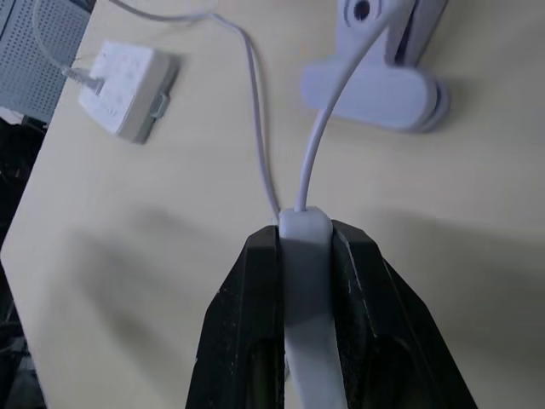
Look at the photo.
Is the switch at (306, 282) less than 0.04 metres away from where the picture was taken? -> no
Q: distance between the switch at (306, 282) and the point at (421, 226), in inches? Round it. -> They're about 3 inches apart.
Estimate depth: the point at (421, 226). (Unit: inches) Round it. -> Close to 5 inches.
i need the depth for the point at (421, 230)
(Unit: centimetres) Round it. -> Close to 13 centimetres.
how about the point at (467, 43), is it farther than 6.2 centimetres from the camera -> yes
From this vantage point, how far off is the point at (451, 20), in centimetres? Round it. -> About 14 centimetres from the camera.
